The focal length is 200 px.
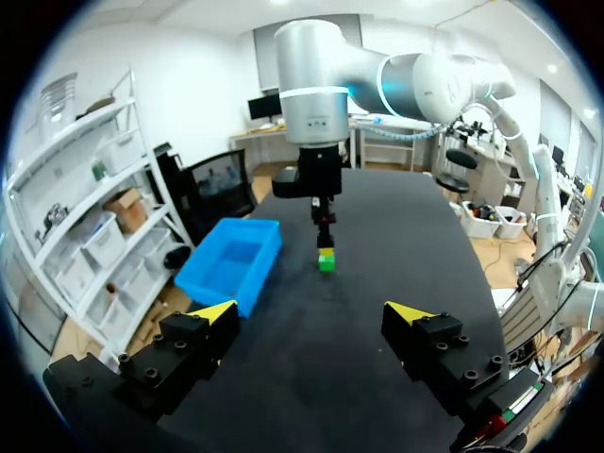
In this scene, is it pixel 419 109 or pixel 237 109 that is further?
pixel 237 109

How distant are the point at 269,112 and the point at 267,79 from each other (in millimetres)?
731

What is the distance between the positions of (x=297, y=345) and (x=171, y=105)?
238.1 centimetres

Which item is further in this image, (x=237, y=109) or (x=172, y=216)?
(x=237, y=109)

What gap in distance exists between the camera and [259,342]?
30.0 centimetres

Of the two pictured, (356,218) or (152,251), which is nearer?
(356,218)

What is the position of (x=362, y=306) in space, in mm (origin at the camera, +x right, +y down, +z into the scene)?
(98, 141, 345)

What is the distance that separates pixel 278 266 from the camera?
447mm

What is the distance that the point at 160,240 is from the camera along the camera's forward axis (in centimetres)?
126.1

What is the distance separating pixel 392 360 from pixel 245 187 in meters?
1.28

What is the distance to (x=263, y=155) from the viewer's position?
3.28 metres

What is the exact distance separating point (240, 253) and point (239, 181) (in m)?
0.88

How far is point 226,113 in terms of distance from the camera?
2.34 m

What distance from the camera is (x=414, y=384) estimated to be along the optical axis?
0.21 metres

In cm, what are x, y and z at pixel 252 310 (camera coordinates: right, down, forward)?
(-11.3, 15.5, 35.4)

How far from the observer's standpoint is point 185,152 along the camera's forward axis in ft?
5.88

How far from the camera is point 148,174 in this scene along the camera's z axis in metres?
1.27
